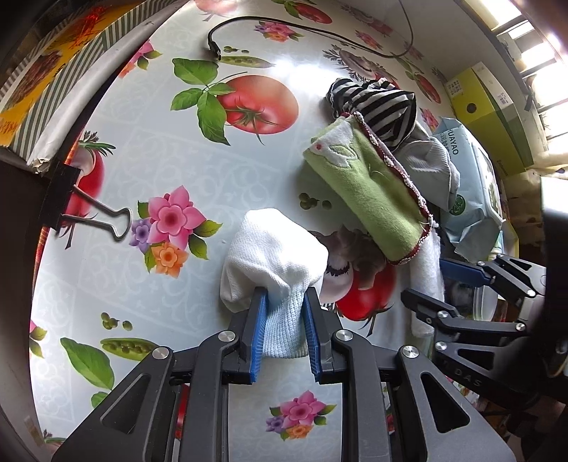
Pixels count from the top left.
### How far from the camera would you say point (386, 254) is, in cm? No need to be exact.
15 cm

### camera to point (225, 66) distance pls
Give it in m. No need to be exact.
0.15 m

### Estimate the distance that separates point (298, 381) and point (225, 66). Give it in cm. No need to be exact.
27 cm

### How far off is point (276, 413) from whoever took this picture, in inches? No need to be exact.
5 in

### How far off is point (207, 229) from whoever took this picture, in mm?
135 mm

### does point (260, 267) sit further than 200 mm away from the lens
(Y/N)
N

